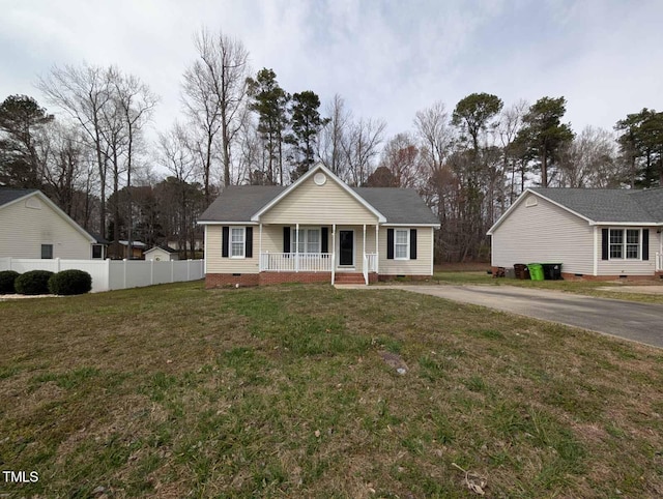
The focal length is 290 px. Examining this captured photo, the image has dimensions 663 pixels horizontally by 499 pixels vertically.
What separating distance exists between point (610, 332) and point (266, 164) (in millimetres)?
28435

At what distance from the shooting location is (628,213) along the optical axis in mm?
15875

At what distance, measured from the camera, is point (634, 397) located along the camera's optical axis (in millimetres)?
3104

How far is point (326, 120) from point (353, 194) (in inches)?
778

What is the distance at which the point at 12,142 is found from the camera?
2556 cm

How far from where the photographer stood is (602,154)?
1234 inches

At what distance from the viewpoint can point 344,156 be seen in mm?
32062

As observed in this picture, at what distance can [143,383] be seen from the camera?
3.38m

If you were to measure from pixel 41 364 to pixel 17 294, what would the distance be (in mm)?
14114

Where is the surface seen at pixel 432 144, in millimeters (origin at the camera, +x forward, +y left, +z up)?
(34062, -11748, 12230)

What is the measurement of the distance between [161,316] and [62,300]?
307 inches

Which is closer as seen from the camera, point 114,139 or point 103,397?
point 103,397

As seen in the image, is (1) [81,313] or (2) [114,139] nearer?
(1) [81,313]

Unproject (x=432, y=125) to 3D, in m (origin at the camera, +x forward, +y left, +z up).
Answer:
(33.91, -11.69, 14.33)

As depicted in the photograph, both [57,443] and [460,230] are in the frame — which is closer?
[57,443]

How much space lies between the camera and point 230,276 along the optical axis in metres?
14.6

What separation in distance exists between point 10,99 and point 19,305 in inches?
1120

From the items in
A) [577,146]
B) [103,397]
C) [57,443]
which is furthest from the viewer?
[577,146]

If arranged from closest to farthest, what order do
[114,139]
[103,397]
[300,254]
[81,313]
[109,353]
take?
[103,397]
[109,353]
[81,313]
[300,254]
[114,139]

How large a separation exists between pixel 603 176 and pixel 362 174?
25847 millimetres

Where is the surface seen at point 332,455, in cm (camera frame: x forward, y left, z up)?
(231, 0, -162)

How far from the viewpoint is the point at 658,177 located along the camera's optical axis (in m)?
29.7

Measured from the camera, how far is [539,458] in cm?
229
